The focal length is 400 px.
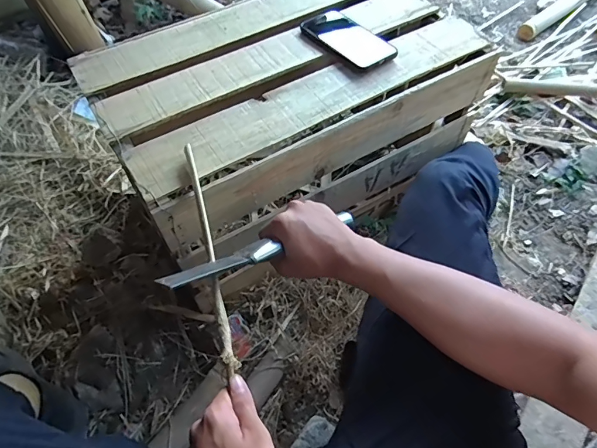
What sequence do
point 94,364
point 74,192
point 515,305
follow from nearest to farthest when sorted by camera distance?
point 515,305, point 94,364, point 74,192

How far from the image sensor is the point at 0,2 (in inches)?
49.34

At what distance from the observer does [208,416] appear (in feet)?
1.155

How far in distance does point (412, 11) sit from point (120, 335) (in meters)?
0.782

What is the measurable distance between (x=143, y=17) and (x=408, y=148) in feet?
3.453

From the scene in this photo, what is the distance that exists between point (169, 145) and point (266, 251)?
20.4 cm

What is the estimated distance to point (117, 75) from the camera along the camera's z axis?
0.628 metres

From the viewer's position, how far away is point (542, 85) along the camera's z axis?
1.056 m

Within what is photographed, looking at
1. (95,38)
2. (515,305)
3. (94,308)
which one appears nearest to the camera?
(515,305)

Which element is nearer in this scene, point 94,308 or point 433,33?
point 433,33

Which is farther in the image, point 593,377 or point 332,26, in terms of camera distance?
point 332,26

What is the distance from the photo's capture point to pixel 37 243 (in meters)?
0.866

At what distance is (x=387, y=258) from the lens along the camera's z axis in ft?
1.434

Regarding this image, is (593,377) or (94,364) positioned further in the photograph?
(94,364)

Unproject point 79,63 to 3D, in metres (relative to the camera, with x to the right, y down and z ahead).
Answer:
(-0.344, -0.252, 0.636)

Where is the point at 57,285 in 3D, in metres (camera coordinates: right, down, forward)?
(-0.480, 0.122, 0.805)

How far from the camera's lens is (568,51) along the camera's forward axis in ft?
3.863

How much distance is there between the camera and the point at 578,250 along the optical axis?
840 mm

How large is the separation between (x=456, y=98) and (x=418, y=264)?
0.379 metres

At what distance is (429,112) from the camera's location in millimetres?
661

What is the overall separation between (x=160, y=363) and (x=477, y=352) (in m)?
0.575

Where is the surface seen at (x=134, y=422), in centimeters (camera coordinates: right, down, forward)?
(-27.1, 32.8, 67.1)

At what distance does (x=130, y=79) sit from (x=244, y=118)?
0.687ft
